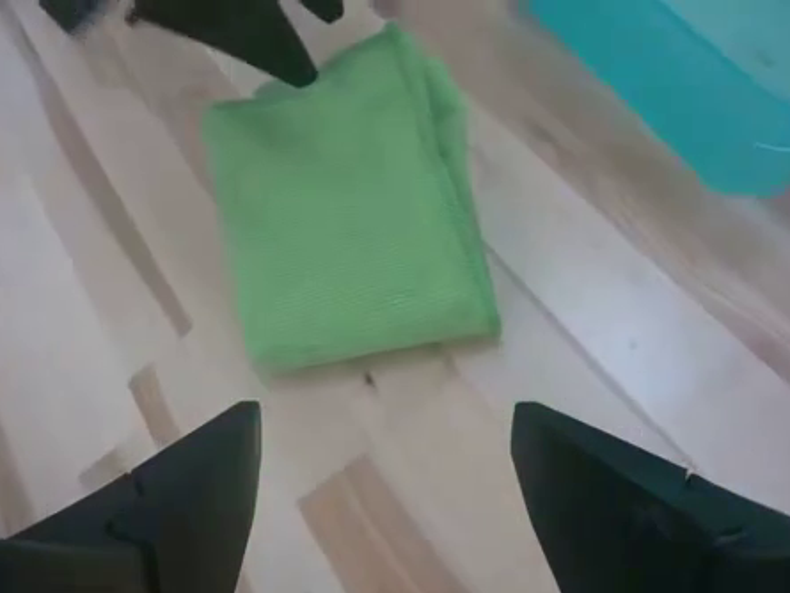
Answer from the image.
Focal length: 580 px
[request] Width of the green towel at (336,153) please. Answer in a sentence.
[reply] The span of the green towel at (336,153) from edge to edge is 0.117 m.
